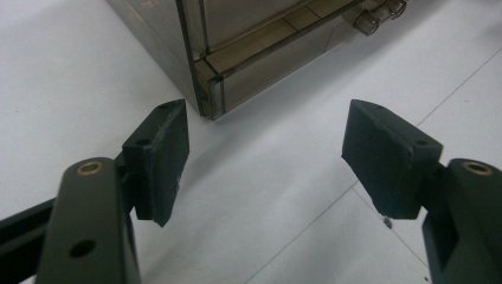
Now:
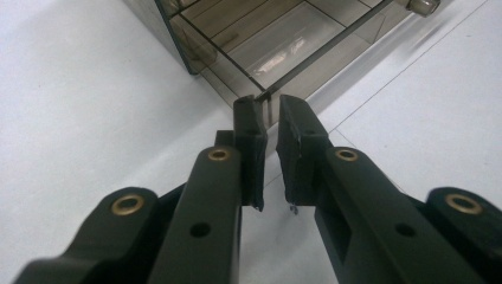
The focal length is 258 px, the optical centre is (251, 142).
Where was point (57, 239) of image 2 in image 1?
out of view
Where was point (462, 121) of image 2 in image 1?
hidden
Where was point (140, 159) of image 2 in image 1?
hidden
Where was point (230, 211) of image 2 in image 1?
on the gripper
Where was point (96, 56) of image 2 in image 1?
[90, 82]
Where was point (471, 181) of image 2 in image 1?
hidden
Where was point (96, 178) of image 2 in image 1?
hidden
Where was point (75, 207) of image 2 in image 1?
hidden
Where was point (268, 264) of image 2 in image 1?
out of view
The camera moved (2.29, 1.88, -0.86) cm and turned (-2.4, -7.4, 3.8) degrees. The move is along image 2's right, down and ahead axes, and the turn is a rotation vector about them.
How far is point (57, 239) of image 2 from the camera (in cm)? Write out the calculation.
In image 1: out of view, so can't triangulate
Depth ≈ 11.0 cm
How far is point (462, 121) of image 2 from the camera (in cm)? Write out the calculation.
In image 1: hidden, so can't triangulate
Depth ≈ 11.8 cm
